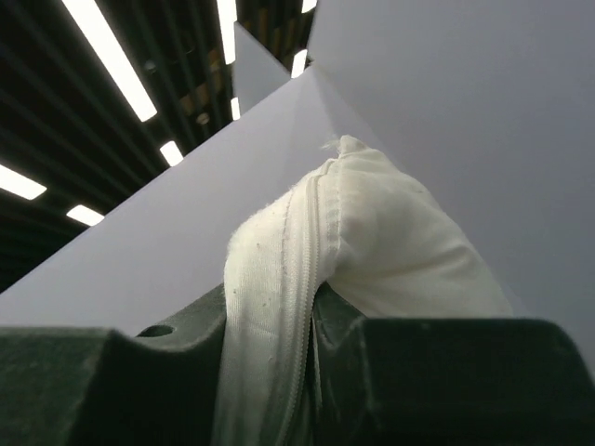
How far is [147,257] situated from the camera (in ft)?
2.48

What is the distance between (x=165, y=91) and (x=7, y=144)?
99.5 centimetres

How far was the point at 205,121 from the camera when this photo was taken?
318.1 cm

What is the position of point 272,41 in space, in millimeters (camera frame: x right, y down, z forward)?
(-205, -1498, 2942)

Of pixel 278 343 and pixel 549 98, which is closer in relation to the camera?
pixel 278 343

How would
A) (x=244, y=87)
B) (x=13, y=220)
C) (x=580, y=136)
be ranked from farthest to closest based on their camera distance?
(x=13, y=220)
(x=244, y=87)
(x=580, y=136)

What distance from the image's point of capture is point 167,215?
774 millimetres

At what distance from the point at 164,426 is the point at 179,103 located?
2975mm

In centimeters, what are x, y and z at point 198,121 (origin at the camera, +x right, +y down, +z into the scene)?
(-84.6, -89.2, 309.4)

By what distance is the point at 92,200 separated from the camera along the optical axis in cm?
306.6

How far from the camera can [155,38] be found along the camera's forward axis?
2.13 meters

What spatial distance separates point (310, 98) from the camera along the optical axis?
32.75 inches

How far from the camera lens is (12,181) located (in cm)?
217.4

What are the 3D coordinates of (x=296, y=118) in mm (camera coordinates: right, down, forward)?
(-5, -243, 822)

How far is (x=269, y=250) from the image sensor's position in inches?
3.91

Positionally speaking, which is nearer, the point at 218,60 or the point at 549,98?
the point at 549,98

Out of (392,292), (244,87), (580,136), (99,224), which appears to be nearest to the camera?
(392,292)

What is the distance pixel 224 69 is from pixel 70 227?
1.89m

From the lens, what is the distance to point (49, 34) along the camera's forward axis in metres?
1.75

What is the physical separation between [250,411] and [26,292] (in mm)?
860

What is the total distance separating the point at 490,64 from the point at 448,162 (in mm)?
217

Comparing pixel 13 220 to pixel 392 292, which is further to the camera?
pixel 13 220
